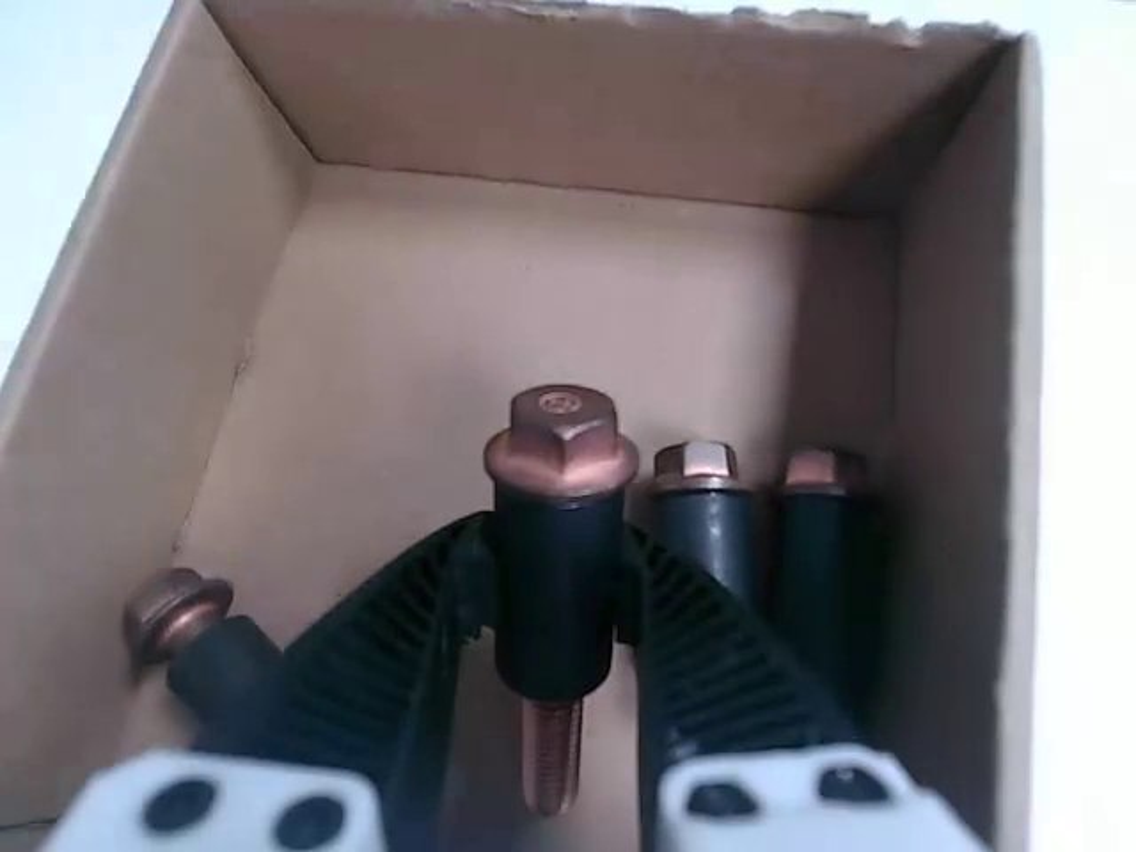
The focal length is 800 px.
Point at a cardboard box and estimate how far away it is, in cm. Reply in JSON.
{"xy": [368, 220], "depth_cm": 20.6}
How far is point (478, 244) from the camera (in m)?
0.199
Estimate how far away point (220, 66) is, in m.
0.177
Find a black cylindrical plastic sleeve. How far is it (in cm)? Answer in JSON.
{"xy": [558, 549], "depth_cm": 11.9}
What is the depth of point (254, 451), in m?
0.184
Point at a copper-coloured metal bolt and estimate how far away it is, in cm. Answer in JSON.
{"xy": [174, 604], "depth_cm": 16.0}
